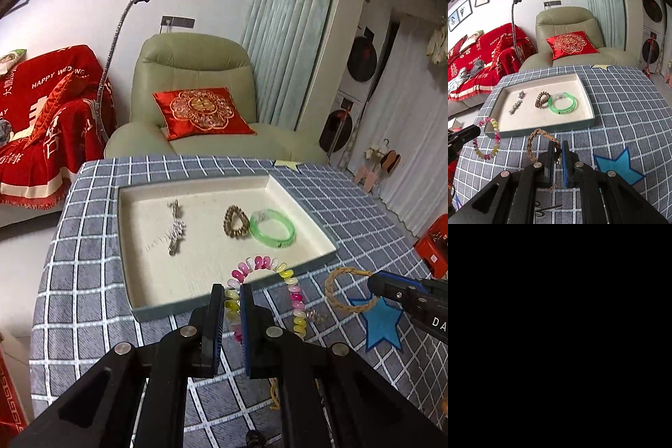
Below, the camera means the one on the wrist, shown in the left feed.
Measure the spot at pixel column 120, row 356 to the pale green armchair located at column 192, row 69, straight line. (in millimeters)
It comes to 1364 mm.
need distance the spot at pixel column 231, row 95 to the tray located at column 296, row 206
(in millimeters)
1085 mm
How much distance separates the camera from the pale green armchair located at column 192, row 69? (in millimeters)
Close to 1009 mm.
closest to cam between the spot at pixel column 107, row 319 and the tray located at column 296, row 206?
Looks like the spot at pixel column 107, row 319.
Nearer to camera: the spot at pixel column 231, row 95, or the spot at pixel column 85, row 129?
The spot at pixel column 85, row 129 is closer to the camera.
